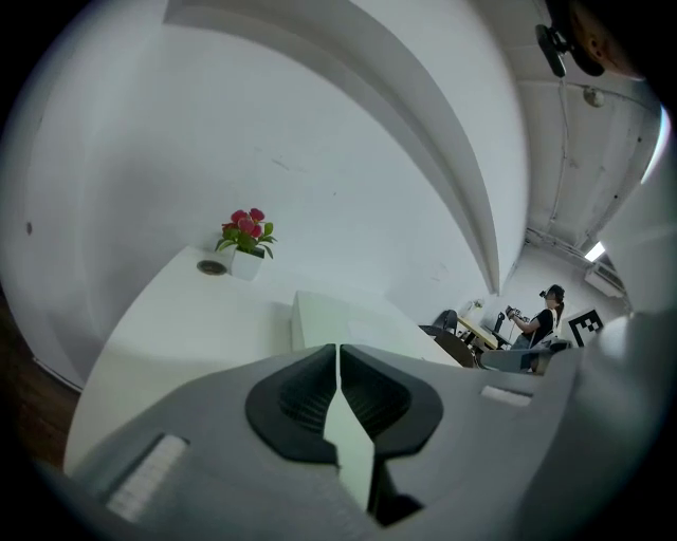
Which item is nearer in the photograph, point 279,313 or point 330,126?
point 279,313

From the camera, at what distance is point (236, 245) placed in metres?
0.35

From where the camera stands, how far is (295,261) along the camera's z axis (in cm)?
50.5

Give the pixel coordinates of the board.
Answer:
[341, 317]

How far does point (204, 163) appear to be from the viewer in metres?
0.28

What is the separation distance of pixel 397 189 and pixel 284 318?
589 millimetres

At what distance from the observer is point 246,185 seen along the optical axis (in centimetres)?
35.3

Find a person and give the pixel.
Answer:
(550,309)

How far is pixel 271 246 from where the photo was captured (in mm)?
449

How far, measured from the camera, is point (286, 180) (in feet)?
1.29

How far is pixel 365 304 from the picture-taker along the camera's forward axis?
0.58 m

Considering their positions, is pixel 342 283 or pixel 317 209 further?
pixel 342 283

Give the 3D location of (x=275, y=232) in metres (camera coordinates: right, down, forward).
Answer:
(-0.183, -0.103, 0.439)

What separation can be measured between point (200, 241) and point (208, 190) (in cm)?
13.6

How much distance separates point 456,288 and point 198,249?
178.9 centimetres

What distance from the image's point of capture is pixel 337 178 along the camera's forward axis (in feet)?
1.48

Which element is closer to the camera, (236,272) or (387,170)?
(236,272)

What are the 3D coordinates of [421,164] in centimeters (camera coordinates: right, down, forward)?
(35.2, -44.4, 56.3)

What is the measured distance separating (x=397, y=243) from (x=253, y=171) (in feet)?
1.97
